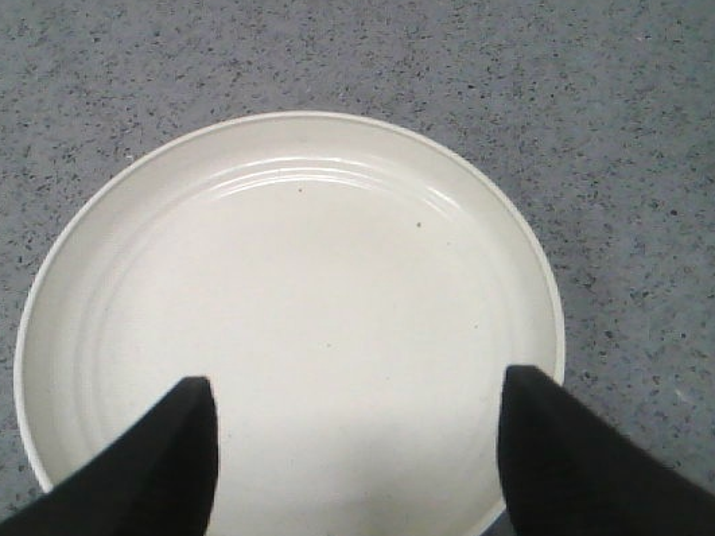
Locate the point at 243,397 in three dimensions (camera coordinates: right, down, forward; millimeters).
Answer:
(-43, 49, 254)

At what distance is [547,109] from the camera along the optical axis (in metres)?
0.34

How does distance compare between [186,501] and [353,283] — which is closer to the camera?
[186,501]

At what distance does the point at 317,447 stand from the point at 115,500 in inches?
6.64

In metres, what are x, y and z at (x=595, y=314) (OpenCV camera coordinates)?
(0.097, 0.019, 0.277)

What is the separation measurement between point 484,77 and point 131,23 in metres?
0.20

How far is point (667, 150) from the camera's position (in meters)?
0.32

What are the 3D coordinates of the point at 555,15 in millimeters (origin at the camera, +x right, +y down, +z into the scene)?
(111, -142, 377)

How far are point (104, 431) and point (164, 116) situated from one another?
6.39 inches

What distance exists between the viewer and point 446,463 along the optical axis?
234 millimetres

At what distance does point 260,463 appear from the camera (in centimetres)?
24.0

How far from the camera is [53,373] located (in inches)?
9.69

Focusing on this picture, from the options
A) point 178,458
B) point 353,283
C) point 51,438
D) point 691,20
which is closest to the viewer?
point 178,458

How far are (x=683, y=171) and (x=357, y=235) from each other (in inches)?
6.19

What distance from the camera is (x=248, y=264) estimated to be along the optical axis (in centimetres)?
28.4

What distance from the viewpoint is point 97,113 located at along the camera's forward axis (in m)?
0.34

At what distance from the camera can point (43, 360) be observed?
0.807ft

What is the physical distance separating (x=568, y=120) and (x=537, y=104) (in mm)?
18

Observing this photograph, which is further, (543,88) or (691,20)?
(691,20)

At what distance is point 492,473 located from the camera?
0.22 m

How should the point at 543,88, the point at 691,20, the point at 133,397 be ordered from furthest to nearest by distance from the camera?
the point at 691,20
the point at 543,88
the point at 133,397

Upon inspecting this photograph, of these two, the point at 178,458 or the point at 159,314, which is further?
the point at 159,314

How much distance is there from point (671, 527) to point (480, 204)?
0.21m
